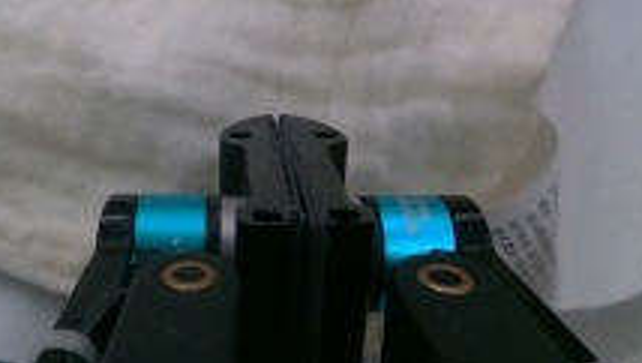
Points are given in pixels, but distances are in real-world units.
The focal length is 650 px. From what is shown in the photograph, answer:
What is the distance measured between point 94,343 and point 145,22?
8.3 centimetres

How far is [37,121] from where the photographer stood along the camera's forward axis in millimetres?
116

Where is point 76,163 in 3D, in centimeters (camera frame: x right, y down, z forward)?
(-4.5, -0.3, 11.5)

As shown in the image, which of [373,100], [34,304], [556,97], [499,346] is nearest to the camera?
[499,346]

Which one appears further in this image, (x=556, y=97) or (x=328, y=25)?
(x=556, y=97)

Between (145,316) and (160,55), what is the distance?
0.078 m

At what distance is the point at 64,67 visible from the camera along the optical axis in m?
0.123

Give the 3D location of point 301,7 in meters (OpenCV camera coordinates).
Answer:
(-0.004, -0.036, 0.133)

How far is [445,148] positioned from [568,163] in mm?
40

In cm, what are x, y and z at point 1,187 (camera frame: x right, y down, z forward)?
(-5.7, 0.1, 10.9)

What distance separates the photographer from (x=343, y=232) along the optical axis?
0.078 m

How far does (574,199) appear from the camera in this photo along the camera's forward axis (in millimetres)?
143

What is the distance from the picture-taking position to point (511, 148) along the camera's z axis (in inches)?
5.01

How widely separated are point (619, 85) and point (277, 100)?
8.5cm

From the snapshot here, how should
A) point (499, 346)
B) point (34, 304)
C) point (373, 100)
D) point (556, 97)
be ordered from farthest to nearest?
1. point (556, 97)
2. point (373, 100)
3. point (34, 304)
4. point (499, 346)

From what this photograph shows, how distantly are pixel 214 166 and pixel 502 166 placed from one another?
53mm

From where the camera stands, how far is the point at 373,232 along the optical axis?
8.0cm

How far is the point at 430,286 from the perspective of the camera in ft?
0.245

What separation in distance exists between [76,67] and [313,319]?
0.246ft

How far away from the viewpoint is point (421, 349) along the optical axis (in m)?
0.068

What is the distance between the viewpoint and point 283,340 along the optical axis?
0.081m

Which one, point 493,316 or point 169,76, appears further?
point 169,76

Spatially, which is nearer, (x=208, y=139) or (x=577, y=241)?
(x=208, y=139)
